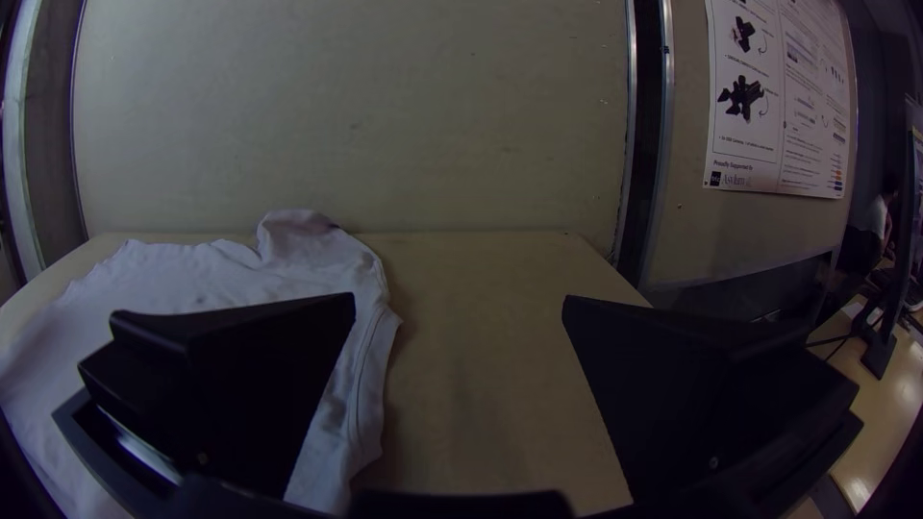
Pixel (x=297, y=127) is 18.7 centimetres above the work surface.
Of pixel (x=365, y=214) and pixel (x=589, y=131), pixel (x=589, y=131) is higher.
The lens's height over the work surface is 20.4 centimetres.
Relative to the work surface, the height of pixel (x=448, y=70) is 27.3 centimetres.
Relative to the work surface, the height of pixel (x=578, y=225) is 0.0 centimetres.
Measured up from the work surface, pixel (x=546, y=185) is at 7.8 centimetres.
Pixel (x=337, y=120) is 19.4 centimetres above the work surface.
